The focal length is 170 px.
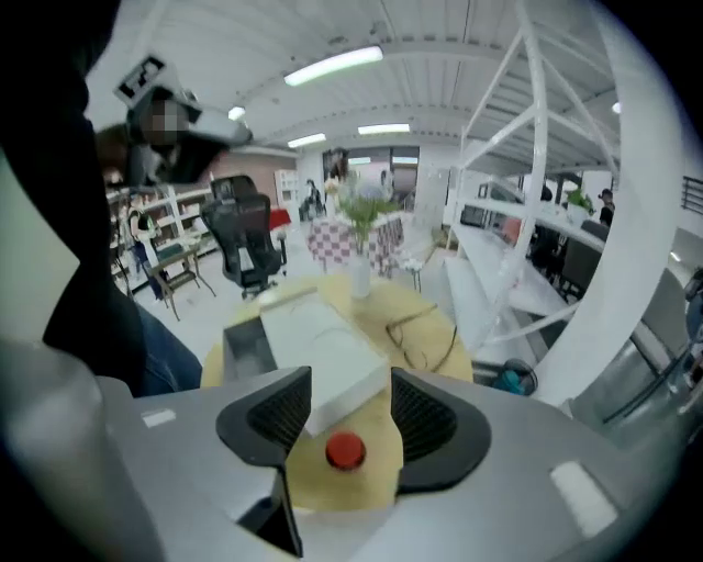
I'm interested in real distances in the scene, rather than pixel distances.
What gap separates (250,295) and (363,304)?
1.771 m

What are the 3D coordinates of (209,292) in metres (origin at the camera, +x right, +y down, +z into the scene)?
(-1.913, 0.092, 1.848)

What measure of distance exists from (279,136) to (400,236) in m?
4.731

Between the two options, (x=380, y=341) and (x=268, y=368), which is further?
(x=380, y=341)

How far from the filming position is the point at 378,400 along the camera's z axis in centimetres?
23.1

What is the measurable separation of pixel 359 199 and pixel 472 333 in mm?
1220

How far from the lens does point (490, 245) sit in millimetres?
1383

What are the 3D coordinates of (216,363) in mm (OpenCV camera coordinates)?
(-293, 171, 285)

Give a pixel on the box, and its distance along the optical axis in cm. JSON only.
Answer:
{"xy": [320, 341], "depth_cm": 25.9}

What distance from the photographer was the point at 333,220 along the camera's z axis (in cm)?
138.1

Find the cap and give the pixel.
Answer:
(346, 450)

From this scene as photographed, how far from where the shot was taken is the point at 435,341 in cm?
33.5

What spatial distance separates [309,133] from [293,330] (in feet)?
18.136

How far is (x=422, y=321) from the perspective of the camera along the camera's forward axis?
0.390 metres

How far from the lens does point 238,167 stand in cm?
369.7

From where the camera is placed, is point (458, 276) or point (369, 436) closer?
point (369, 436)

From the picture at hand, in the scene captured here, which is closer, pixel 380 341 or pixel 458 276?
pixel 380 341

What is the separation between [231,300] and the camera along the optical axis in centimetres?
170.9

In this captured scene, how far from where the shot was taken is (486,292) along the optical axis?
2.440ft
